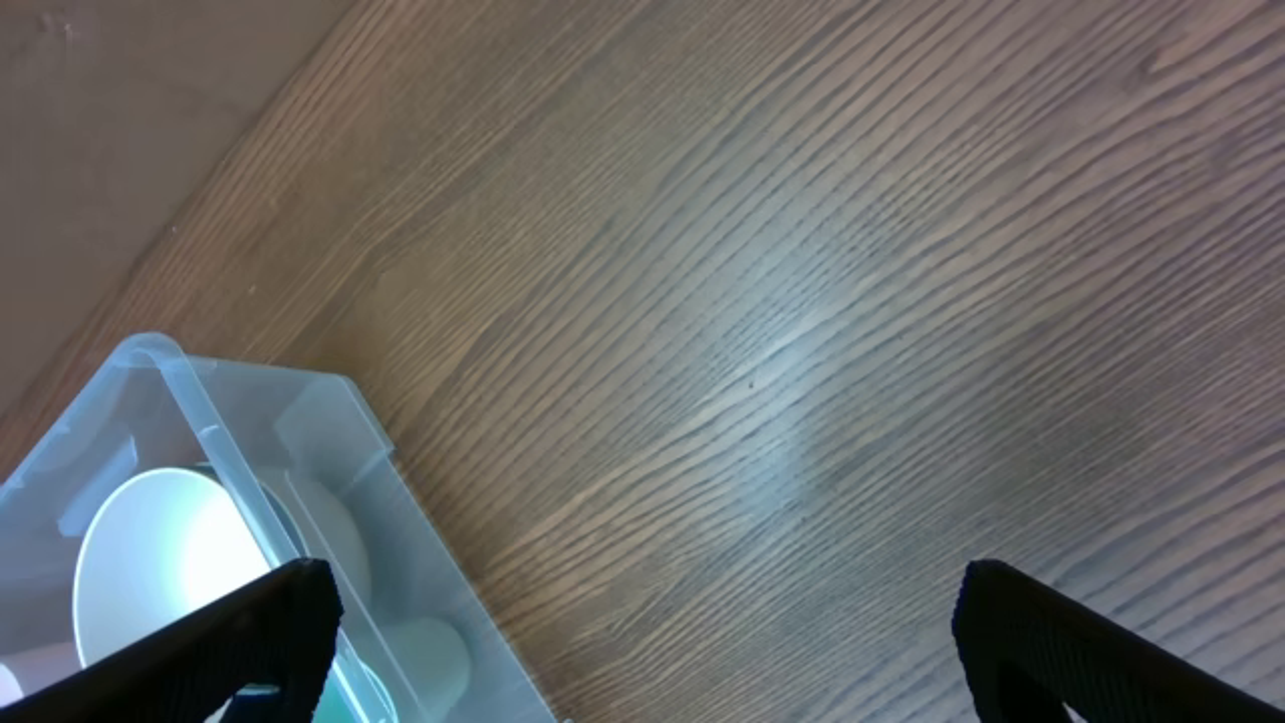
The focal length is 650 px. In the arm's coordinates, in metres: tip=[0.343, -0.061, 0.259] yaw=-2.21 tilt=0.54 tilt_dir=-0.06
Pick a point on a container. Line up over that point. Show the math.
Container: at (251, 422)
Where the gripper would land: (798, 432)
Gap right in the image ~ -0.283 m
Gap up in the image ~ 0.004 m
Image right, in the arm's axes = (cos(yaw), sin(yaw)) = (cos(-2.21), sin(-2.21)) = (-0.597, -0.803)
Image up, in the arm's axes = (-sin(yaw), cos(yaw)) = (0.803, -0.597)
Move = gap right * image right + gap up * image up = -0.283 * (-0.597, -0.803) + 0.004 * (0.803, -0.597) = (0.172, 0.225) m
Target = tip + move = (0.343, -0.061) + (0.172, 0.225) = (0.515, 0.164) m
Distance to move = sqrt(0.172**2 + 0.225**2) = 0.283 m
Lined up already (within 0.02 m)? 0.283 >= 0.02, so no
